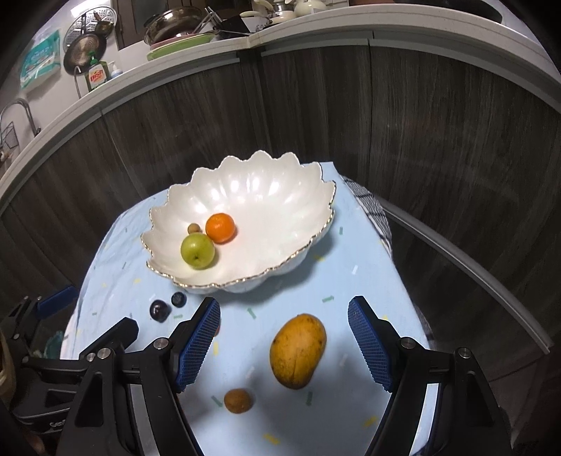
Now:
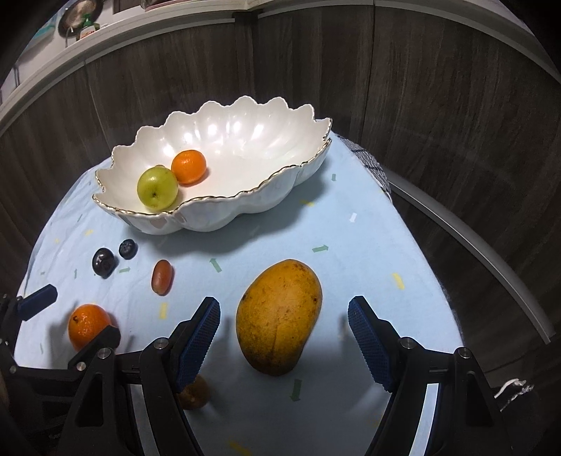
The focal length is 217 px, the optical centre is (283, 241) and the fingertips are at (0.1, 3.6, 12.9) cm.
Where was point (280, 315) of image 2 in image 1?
[297, 353]
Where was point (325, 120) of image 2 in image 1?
[331, 183]
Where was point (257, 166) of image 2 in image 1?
[276, 223]
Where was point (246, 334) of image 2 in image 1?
[276, 364]
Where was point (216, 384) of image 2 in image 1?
[256, 397]
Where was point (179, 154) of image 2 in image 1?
[211, 218]
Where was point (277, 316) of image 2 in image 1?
[295, 353]
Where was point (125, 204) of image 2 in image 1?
[172, 263]
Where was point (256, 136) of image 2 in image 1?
[273, 192]
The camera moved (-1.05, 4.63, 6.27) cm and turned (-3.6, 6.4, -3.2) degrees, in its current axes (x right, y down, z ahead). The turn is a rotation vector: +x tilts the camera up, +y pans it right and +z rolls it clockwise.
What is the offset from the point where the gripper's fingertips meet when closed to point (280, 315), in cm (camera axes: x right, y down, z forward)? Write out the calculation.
Same point in image 1: (297, 353)
Lens distortion: too large to triangulate
Estimated depth: about 11.6 cm
Right of the camera = (x - centre x) * depth / focal length = (280 - 283) * 11.6 / 217 = -0.2 cm
Down from the camera = (y - centre y) * depth / focal length = (315 - 241) * 11.6 / 217 = 4.0 cm
Offset = (right, down, depth) - fingertips = (-0.2, 4.0, 11.6) - (0.1, 3.6, 12.9) = (-0.3, 0.4, -1.3) cm
If I closed now, would that point be between the fingertips? yes
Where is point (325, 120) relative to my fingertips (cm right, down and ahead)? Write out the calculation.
Same point in image 1: (331, 183)
Lens distortion: too large to triangulate
Estimated depth: about 21.7 cm
Right of the camera: about 4.8 cm
Down from the camera: about -13.8 cm
Offset = (right, down, depth) - fingertips = (4.8, -13.8, 21.7) - (0.1, 3.6, 12.9) = (4.7, -17.4, 8.8) cm
If I closed now, would that point be between the fingertips? no
